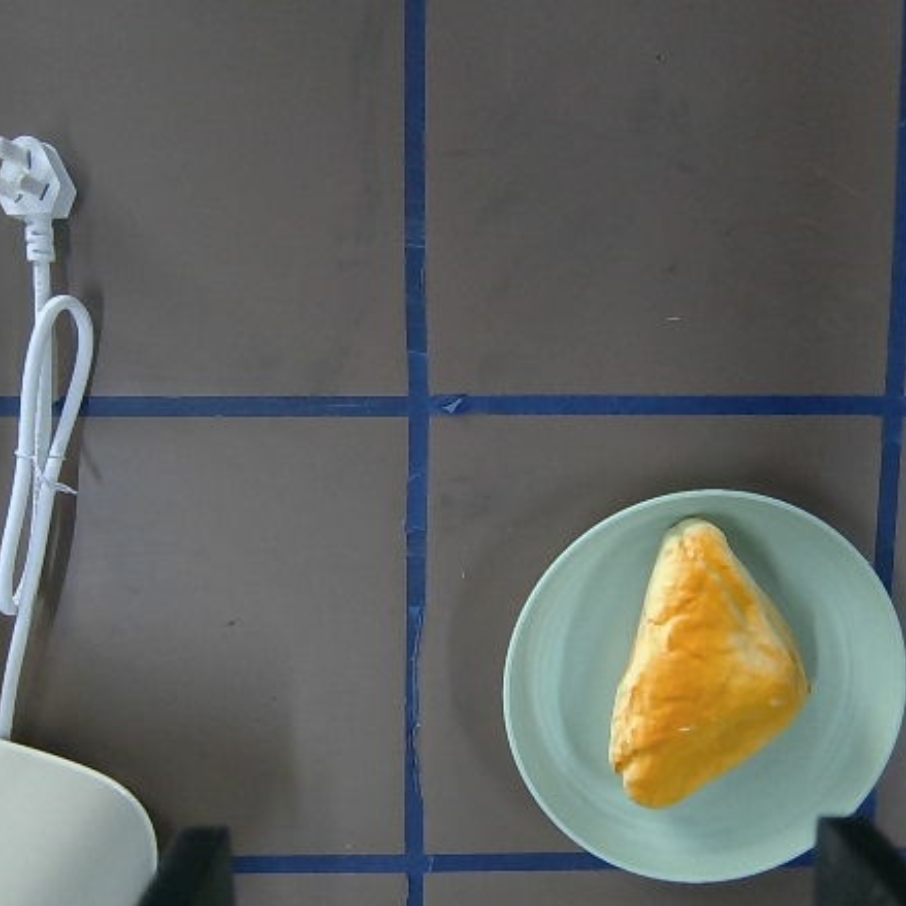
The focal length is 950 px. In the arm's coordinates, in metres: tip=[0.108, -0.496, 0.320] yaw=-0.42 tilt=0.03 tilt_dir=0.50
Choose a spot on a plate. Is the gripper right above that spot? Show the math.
Plate: at (752, 820)
Going straight down, the gripper lands at: (461, 567)
Offset right in the picture ≈ 0.146 m
Offset up in the picture ≈ -0.132 m
Picture right, in the arm's axes = (cos(yaw), sin(yaw)) = (cos(-0.42), sin(-0.42)) = (0.913, -0.408)
Picture up, in the arm's axes = (-sin(yaw), cos(yaw)) = (0.408, 0.913)
Move = offset right × picture right + offset up × picture up = 0.146 × (0.913, -0.408) + (-0.132) × (0.408, 0.913) = (0.079, -0.180) m
New position = tip + move = (0.108, -0.496) + (0.079, -0.180) = (0.187, -0.676) m
Distance to move = √(0.079² + (-0.180)²) = 0.197 m
Lined up (within 0.02 m)? 0.197 ≥ 0.02, so no
